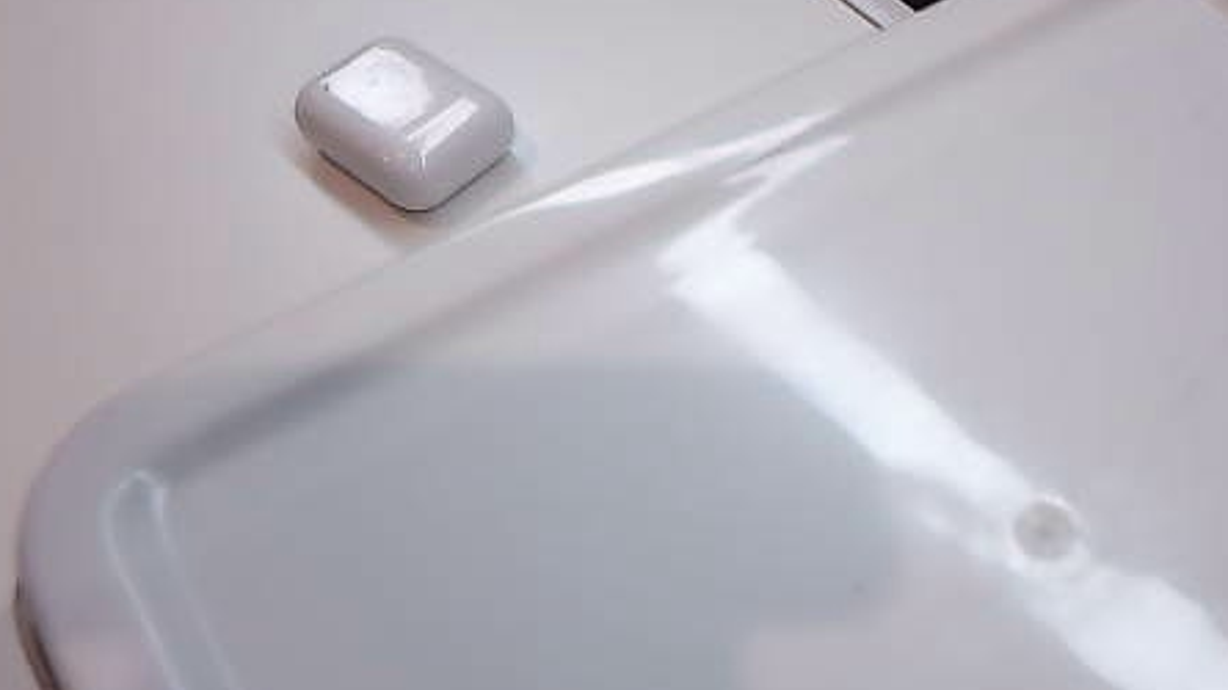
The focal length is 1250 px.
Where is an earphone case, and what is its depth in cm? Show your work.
Pixel: (407, 122)
Endpoints: (326, 72), (484, 177)
Span in pixels = √((484 − 326)² + (177 − 72)²) = 190 px
True span ≈ 5.3 cm
Depth = focal length × true span / span in pixels = 1250 × 5.3 / 190 = 34.9 cm
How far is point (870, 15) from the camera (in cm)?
40.2
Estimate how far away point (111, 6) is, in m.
0.40
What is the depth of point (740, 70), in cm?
38.8
